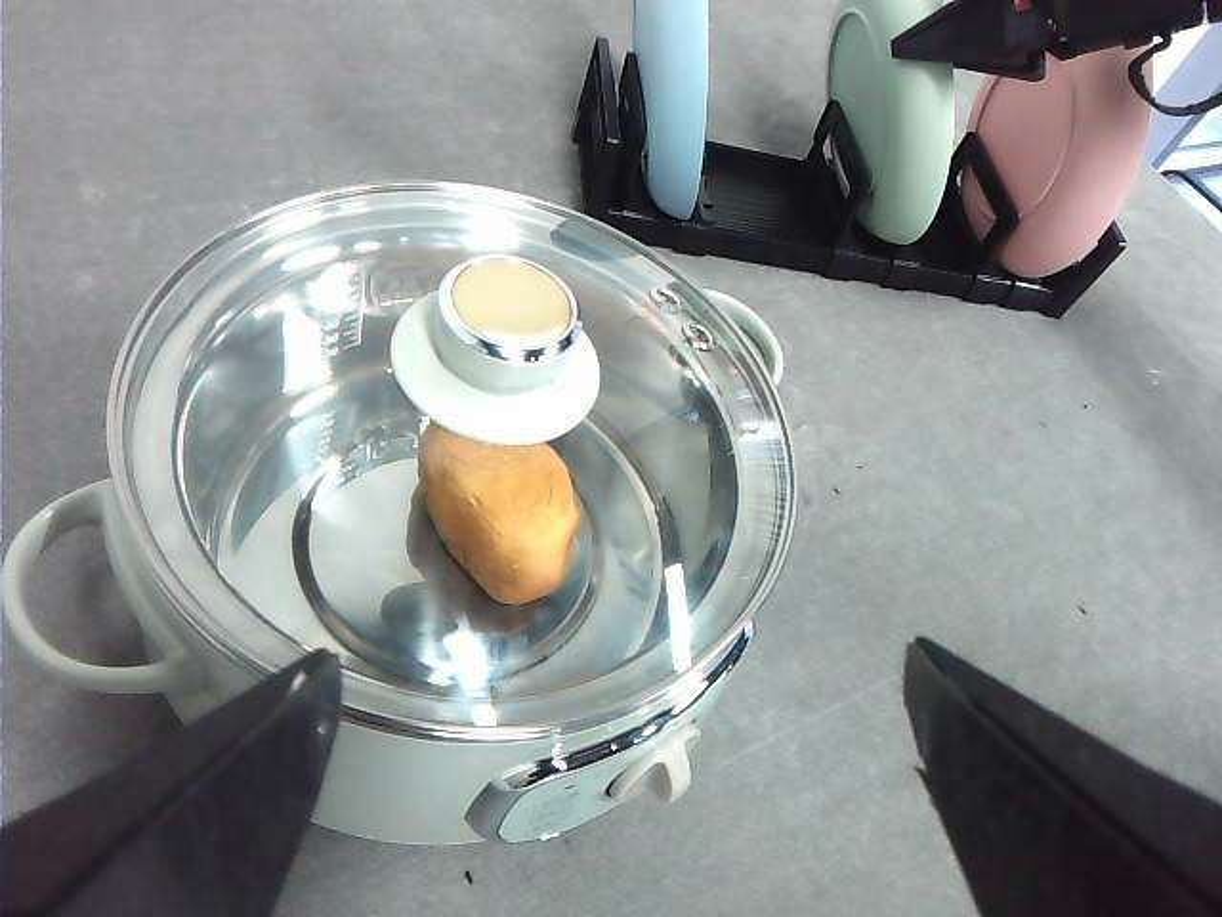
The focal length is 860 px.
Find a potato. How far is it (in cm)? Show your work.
Location: (503, 501)
Edge pixels: (427, 506), (576, 532)
Size in the image = √((576 - 427)² + (532 - 506)²) = 151 px
Actual size ≈ 6.5 cm
Depth = focal length · actual size / size in the image = 860 · 6.5 / 151 = 37.0 cm
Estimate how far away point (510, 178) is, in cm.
63.2
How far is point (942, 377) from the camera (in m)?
0.636
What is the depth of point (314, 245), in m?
0.353
